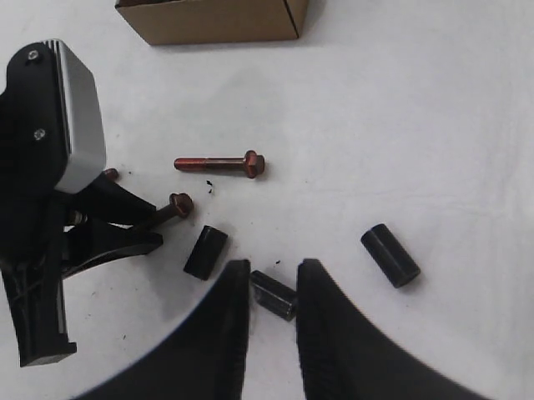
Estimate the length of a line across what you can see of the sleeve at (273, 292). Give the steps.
Physical size ≈ 1.7 cm
Edges: (265, 308), (280, 282)
Apparent size = √((280 - 265)² + (308 - 282)²) = 30 px
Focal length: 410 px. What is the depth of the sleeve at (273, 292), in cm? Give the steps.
Depth = focal length · physical size / apparent size = 410 · 1.7 / 30 = 23.2 cm
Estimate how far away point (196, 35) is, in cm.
34.8
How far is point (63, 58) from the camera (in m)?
0.167
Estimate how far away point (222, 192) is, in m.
0.295
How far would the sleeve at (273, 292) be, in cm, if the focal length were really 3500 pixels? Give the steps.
Depth = focal length · physical size / apparent size = 3500 · 1.7 / 30 = 198.3 cm
